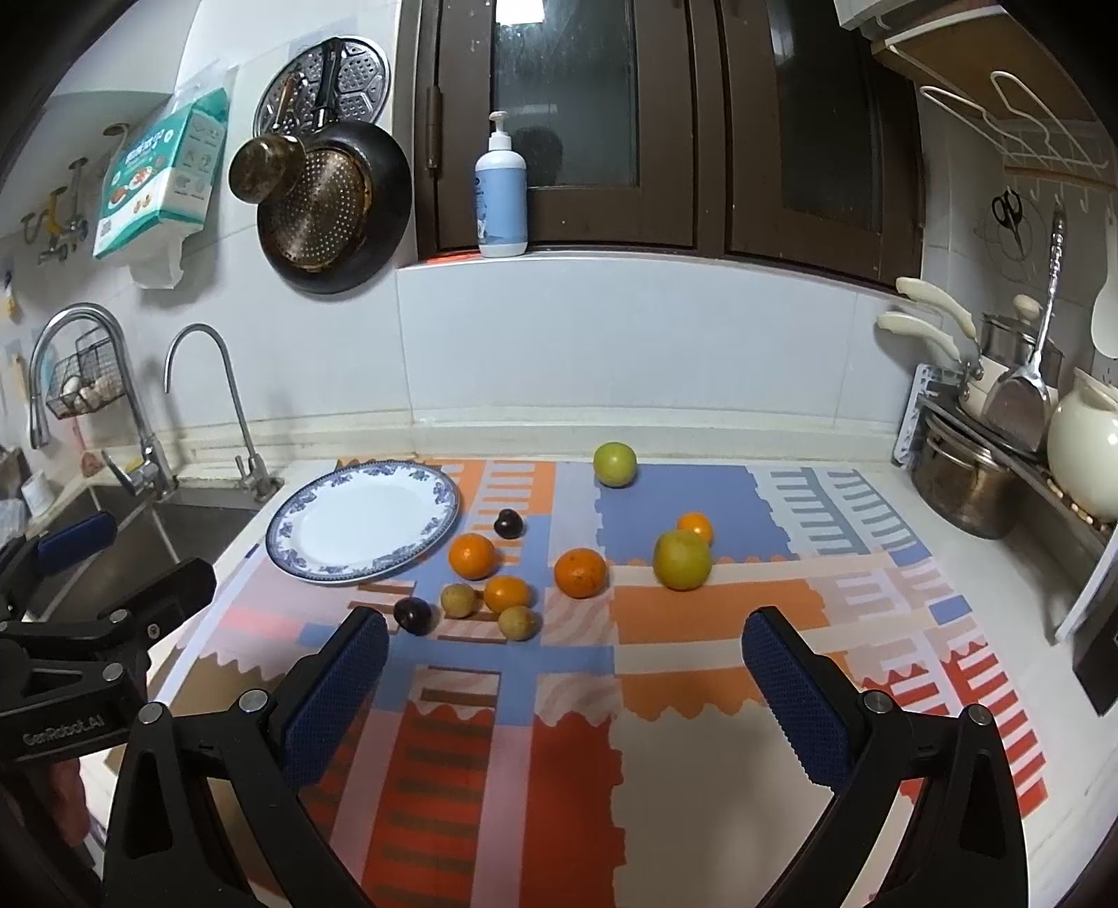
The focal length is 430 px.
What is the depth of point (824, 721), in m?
0.062
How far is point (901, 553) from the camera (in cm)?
35.8
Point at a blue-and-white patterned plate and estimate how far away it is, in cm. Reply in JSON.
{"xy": [358, 522], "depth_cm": 42.1}
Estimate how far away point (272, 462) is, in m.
0.551
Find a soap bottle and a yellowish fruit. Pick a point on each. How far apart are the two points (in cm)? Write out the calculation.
Soap bottle: pixel (502, 172), depth: about 39.0 cm
Yellowish fruit: pixel (681, 556), depth: about 32.3 cm
Difference in the image plane: about 43.6 cm
Depth difference = 39.0 - 32.3 = 6.7 cm
Distance = sqrt(difference in the image plane^2 + depth difference^2) = sqrt(43.6^2 + 6.7^2) = 44.1 cm
